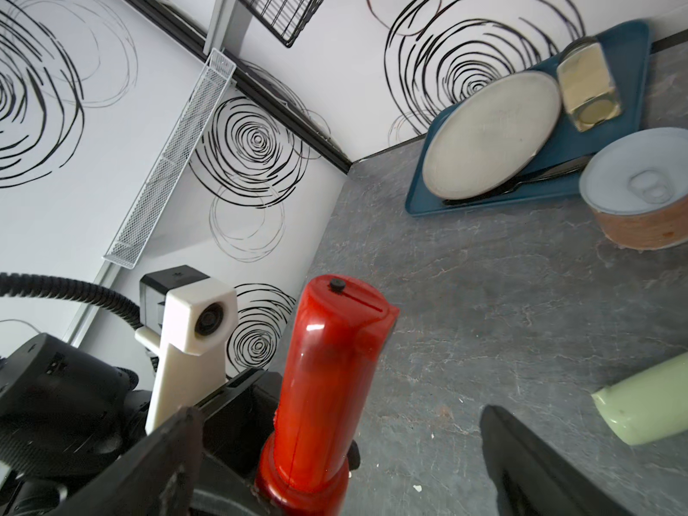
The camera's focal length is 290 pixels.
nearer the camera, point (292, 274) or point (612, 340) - Point (612, 340).
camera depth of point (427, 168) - 50.3 centimetres.
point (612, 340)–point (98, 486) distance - 34.8 centimetres.
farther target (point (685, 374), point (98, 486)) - Point (685, 374).
